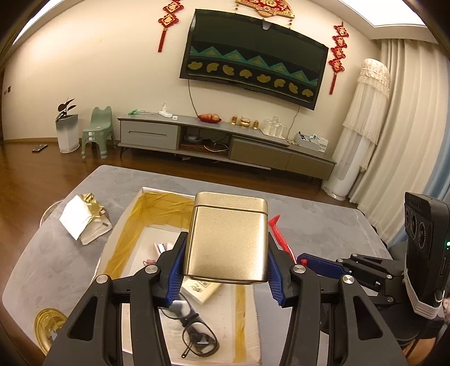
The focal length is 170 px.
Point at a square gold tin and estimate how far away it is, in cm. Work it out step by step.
Position in the image: (226, 238)
Edges: (188, 234), (268, 243)
Span in pixels = √((268 − 188)² + (243 − 234)²) = 81 px
True span ≈ 4.5 cm
Distance = focal length × true span / span in pixels = 170 × 4.5 / 81 = 9.4 cm
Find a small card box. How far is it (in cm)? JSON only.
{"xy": [201, 290], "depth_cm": 27.7}
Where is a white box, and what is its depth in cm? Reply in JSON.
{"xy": [112, 241], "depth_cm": 22.7}
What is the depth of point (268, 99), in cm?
159.5
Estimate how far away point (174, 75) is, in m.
1.412
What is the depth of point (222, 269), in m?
0.082
